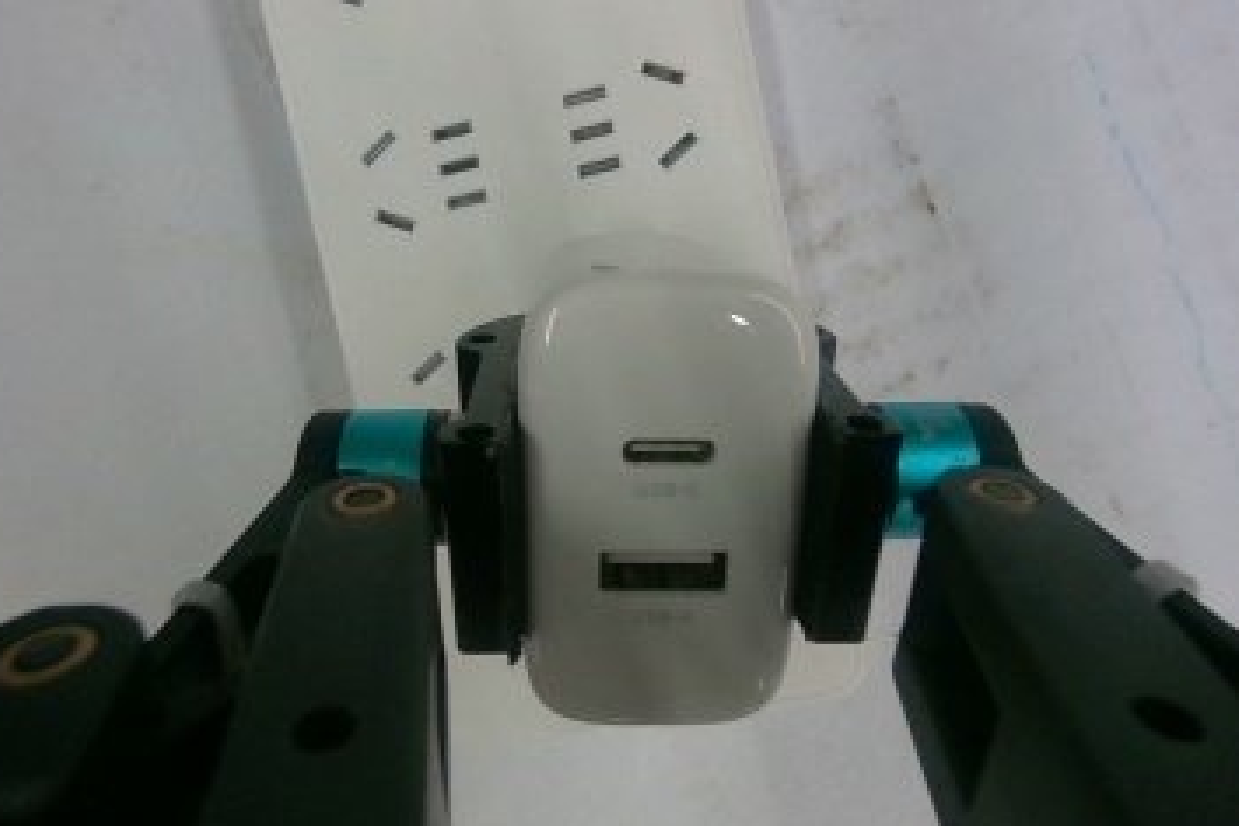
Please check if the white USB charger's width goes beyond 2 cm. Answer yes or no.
Yes
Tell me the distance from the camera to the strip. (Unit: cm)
Around 13.8 cm
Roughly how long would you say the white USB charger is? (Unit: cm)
Around 5.7 cm
